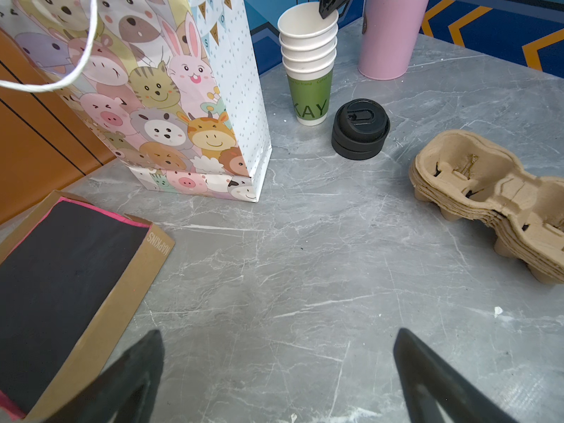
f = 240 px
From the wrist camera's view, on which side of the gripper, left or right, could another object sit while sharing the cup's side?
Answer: right
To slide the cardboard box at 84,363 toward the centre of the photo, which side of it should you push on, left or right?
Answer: left
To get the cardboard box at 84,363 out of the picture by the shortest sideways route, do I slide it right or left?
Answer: left
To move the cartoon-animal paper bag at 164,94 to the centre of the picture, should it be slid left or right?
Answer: right
